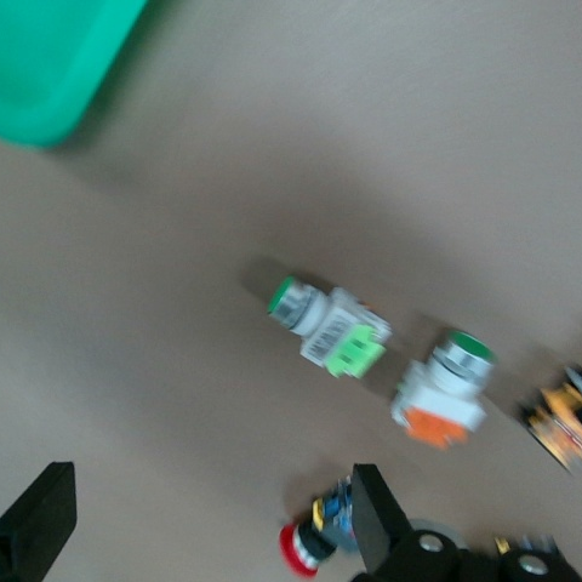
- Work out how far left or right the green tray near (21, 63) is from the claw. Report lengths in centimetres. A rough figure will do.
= left by 11
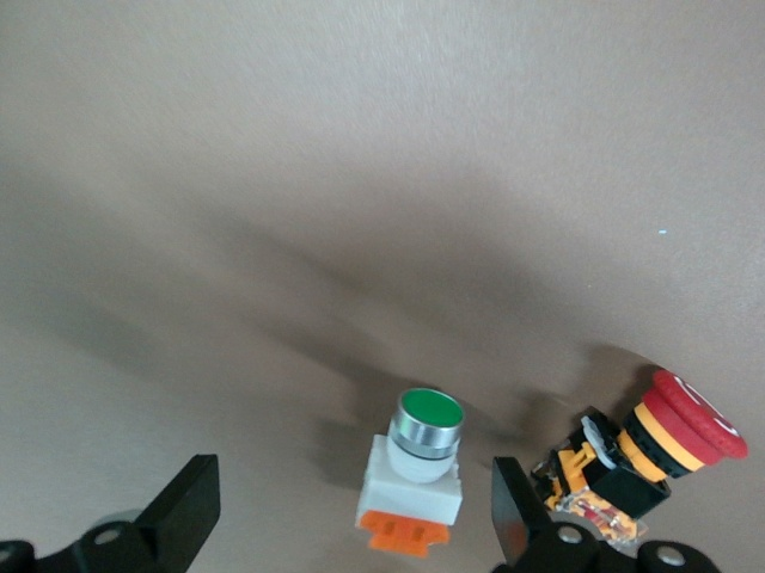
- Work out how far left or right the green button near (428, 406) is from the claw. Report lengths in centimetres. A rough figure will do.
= right by 3
